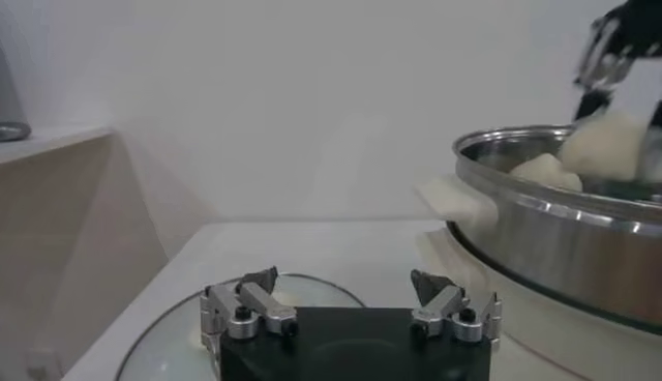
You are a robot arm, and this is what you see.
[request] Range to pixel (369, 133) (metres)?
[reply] Approx. 0.635 m
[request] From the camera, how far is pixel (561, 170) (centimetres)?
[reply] Approx. 34.9 cm
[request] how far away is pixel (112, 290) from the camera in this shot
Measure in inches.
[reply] Approx. 30.3 in
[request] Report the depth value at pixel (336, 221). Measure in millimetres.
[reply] Approx. 680 mm
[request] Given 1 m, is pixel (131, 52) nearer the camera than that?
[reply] Yes
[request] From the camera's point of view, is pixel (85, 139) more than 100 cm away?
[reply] No
